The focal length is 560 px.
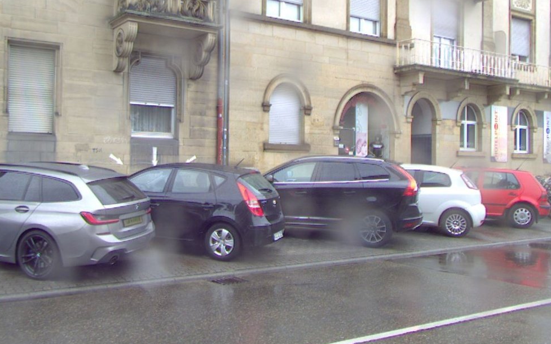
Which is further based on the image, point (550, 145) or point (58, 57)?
point (550, 145)

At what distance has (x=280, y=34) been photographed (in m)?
17.2

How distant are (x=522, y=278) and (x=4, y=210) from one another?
1259 cm

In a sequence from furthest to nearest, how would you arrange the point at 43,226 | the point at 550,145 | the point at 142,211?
the point at 550,145 > the point at 142,211 > the point at 43,226

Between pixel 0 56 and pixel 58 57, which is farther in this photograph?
pixel 58 57

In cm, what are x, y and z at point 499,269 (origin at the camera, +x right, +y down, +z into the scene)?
(553, 231, 1478)

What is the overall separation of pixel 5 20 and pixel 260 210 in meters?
7.82

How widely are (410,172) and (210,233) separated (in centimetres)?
418

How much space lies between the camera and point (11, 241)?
7.20 meters

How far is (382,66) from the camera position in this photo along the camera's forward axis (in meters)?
20.0

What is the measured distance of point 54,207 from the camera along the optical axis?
276 inches

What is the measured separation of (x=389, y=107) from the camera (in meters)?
20.3

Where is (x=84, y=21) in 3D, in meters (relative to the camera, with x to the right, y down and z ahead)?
(-4.79, -3.64, 13.40)

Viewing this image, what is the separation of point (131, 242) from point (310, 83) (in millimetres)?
11312

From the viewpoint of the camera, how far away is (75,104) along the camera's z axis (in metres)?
13.3

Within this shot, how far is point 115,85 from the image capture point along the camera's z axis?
13.9m

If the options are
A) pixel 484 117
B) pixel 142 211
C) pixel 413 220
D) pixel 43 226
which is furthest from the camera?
pixel 484 117

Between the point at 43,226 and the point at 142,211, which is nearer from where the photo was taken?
the point at 43,226

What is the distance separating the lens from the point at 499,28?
23668mm

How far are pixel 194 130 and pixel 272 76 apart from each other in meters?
3.17

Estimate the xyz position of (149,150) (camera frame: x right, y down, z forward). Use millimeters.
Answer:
(-3405, -563, 14627)

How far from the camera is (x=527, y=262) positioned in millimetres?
14758

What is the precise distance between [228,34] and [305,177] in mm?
6509
